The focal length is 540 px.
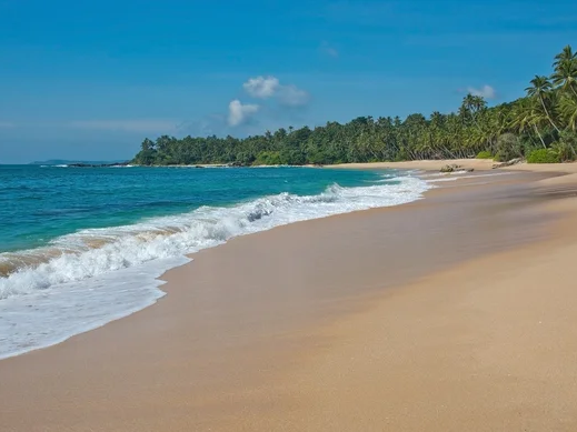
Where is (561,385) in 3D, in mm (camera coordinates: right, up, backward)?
(2088, -1299, -4125)

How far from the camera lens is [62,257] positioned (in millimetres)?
11175

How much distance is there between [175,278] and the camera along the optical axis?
9.87 meters

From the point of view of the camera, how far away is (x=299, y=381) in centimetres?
459

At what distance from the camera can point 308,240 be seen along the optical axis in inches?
554

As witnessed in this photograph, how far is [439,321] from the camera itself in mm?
6008

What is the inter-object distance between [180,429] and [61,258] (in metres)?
8.26

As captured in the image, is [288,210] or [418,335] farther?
[288,210]

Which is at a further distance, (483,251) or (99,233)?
(99,233)

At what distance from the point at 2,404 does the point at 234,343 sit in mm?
2238

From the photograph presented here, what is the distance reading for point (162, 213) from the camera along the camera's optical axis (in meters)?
23.0

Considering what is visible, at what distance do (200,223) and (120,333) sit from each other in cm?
1089

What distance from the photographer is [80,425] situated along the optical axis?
3997 mm

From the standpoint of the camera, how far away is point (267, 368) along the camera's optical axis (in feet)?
16.3

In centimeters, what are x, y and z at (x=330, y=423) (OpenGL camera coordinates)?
(30, -147, -380)

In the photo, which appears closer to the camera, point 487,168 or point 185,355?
point 185,355

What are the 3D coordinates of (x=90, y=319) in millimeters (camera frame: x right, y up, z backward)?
(-2642, -1381, -7155)

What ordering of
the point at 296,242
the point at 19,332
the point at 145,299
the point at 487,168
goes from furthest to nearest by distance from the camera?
the point at 487,168
the point at 296,242
the point at 145,299
the point at 19,332

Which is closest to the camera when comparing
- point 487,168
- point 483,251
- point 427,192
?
point 483,251

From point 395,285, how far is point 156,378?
4.37m

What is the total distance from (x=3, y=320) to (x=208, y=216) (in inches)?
536

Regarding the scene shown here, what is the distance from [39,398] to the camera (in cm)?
456

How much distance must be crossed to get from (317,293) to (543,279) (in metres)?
3.18
